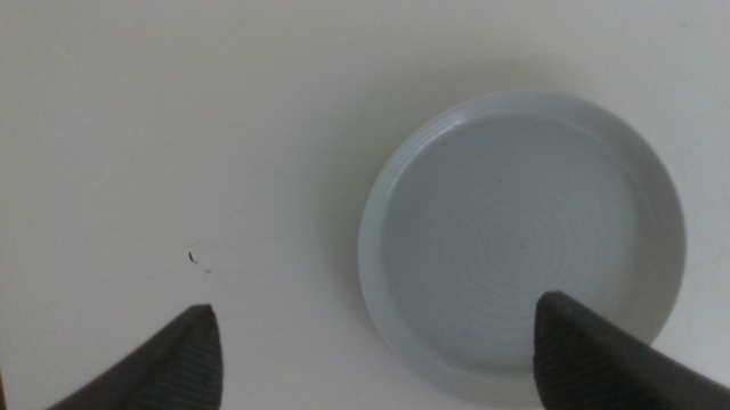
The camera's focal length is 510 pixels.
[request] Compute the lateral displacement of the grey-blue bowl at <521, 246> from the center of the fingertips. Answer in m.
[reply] 0.082m to the right
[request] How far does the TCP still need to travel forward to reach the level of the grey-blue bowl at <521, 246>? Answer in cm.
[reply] ~15.5cm
